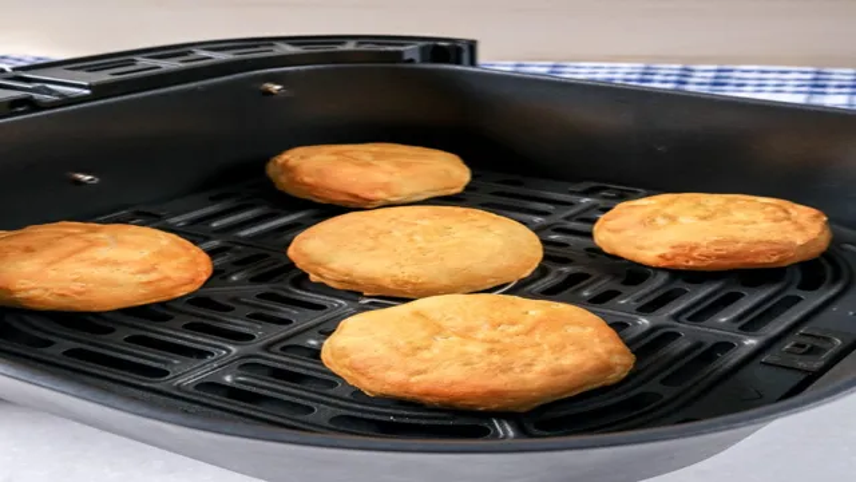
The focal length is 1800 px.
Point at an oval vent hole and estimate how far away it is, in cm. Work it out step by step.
Location: (409, 429)
Opposite edges: (331, 423), (490, 434)
Apparent size = √((490 − 331)² + (434 − 423)²) = 159 px
Actual size ≈ 3.6 cm
Depth = focal length × actual size ÷ apparent size = 1800 × 3.6 ÷ 159 = 40.8 cm
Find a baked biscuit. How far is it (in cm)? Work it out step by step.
Location: (476, 351)
Opposite edges: (321, 351), (631, 354)
Apparent size = √((631 − 321)² + (354 − 351)²) = 310 px
Actual size ≈ 7.4 cm
Depth = focal length × actual size ÷ apparent size = 1800 × 7.4 ÷ 310 = 43.0 cm
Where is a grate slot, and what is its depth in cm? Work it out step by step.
Location: (598, 415)
Opposite edges: (537, 430), (662, 396)
Apparent size = √((662 − 537)² + (430 − 396)²) = 130 px
Actual size ≈ 3.0 cm
Depth = focal length × actual size ÷ apparent size = 1800 × 3.0 ÷ 130 = 41.5 cm
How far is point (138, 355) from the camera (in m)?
0.45
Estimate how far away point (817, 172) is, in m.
0.56
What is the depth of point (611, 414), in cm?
41.5
